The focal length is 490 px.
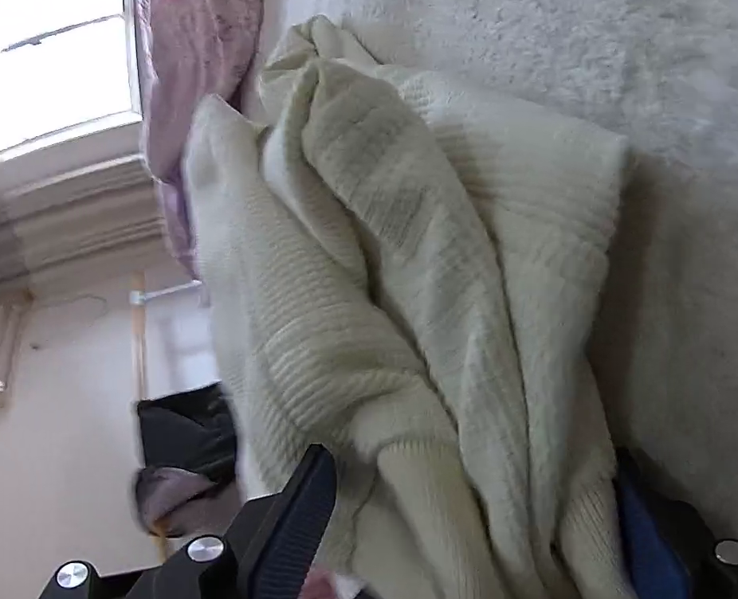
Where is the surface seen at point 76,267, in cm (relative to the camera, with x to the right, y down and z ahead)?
(-211.0, -25.4, 304.0)

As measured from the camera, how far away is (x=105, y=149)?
276.8cm

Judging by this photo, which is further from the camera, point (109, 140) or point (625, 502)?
point (109, 140)

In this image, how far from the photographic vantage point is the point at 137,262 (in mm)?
3238

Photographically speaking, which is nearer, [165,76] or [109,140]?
[165,76]

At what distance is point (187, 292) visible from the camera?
9.809 ft

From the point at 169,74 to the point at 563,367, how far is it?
746 millimetres

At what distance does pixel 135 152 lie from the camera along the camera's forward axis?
112.74 inches

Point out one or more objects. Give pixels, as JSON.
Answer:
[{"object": "window", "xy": [41, 43]}]

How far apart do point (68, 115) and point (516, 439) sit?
3.480m

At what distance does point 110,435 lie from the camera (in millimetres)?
2233

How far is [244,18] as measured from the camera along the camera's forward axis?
0.497m

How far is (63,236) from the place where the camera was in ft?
9.385

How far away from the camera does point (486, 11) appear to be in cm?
10.7

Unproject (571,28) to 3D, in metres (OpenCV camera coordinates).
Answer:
(0.038, -0.055, 0.081)

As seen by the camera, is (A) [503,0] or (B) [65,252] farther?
(B) [65,252]

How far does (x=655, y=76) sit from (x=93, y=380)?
3.030 meters

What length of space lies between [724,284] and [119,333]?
3.231 m
